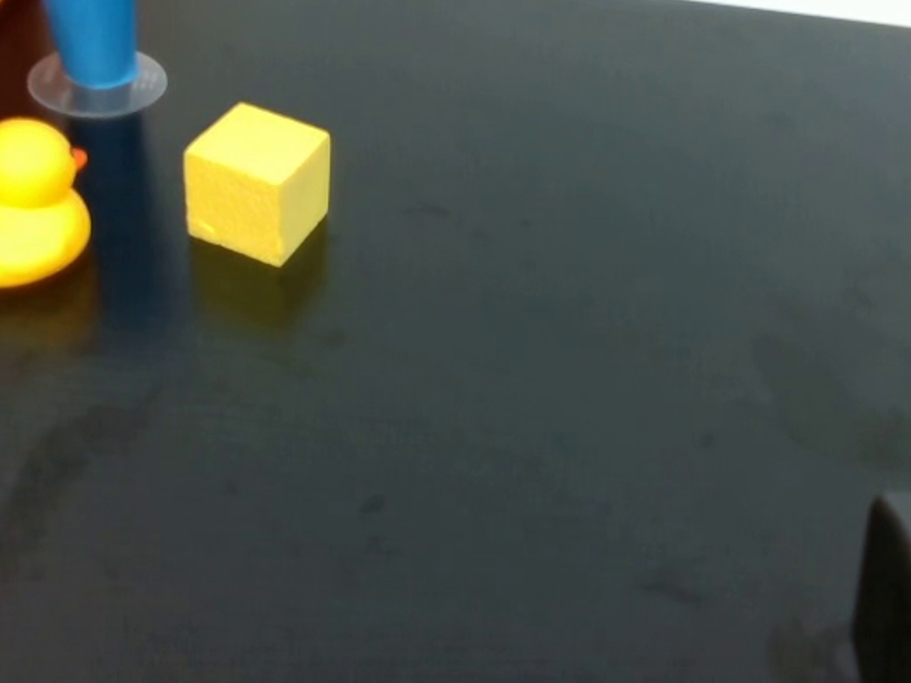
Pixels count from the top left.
Question: What's the actual width across the yellow cube?
Answer: Approx. 6.2 centimetres

Question: distance camera the duck
Answer: Approx. 38.8 centimetres

Question: Estimate how far from the lens the yellow cube is.
Answer: Approx. 40.2 centimetres

